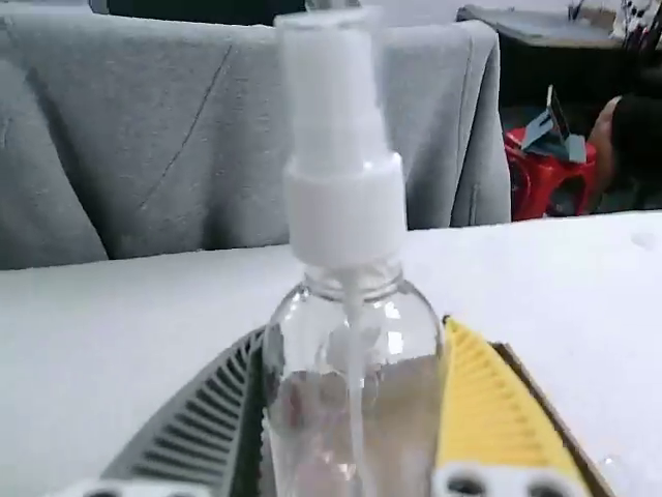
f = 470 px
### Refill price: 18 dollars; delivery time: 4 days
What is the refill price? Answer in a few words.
18 dollars

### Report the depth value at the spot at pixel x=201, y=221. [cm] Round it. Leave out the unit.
45

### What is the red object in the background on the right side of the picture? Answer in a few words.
A red plastic stool

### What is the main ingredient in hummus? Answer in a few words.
Chickpeas

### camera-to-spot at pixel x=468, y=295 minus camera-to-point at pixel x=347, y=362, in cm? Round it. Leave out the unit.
33

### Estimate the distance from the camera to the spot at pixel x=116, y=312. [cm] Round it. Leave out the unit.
37

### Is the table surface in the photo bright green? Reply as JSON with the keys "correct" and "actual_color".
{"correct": false, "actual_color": "white"}

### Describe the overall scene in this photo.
A gripper with one dark finger and one yellow finger is around a clear object with a white top, above a white surface. Behind the surface is something draped in grey fabric. The background on the right is darker, with part of a person's leg visible.

